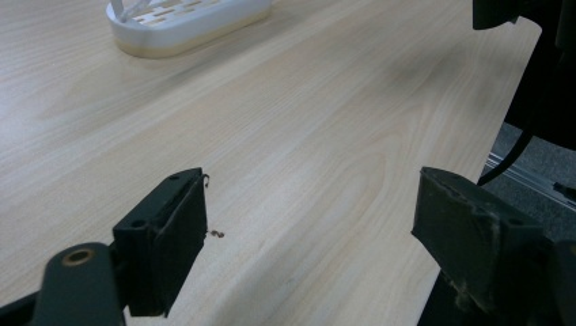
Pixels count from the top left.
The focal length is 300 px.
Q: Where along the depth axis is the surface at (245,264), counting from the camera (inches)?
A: Depth: 5.7 in.
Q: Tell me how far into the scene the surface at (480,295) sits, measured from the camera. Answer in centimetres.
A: Maybe 6.8 cm.
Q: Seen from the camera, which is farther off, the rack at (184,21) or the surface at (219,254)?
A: The more distant is the rack at (184,21).
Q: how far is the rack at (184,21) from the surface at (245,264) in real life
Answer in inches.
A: Roughly 7.8 in in a straight line.
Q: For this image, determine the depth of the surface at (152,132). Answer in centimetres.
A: Depth: 18.9 cm.
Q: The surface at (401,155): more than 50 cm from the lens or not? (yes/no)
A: No.
